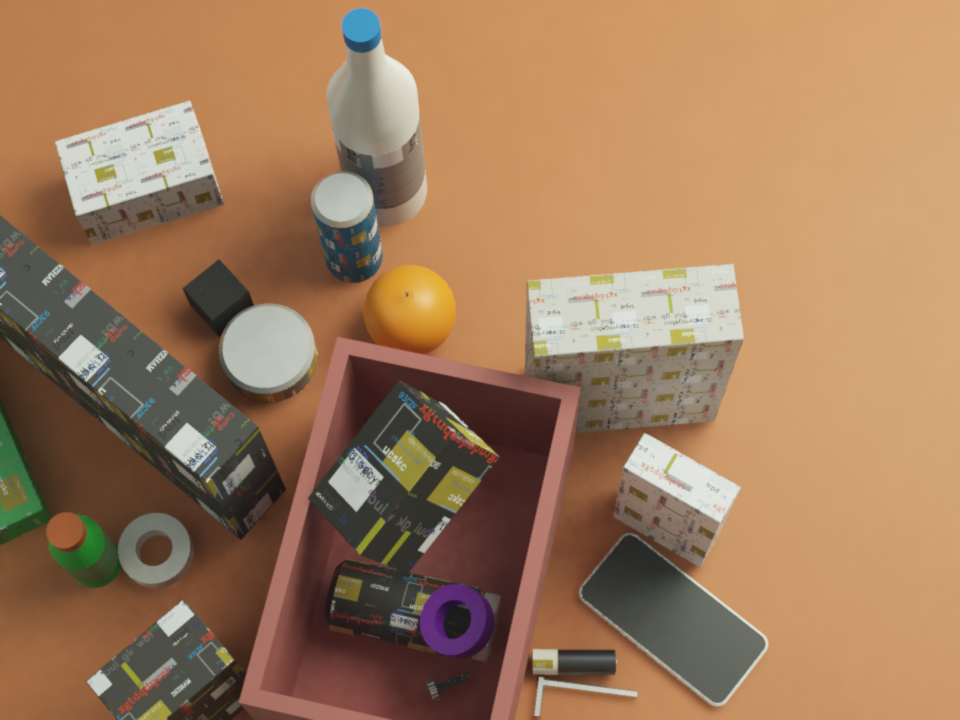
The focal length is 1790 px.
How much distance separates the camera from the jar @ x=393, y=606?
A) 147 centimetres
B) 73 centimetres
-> A) 147 centimetres
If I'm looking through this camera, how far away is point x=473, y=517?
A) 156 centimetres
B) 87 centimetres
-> A) 156 centimetres
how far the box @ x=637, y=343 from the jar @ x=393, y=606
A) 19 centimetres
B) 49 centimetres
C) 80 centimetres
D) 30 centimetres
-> D) 30 centimetres
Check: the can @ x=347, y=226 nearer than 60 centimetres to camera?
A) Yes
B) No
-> B) No
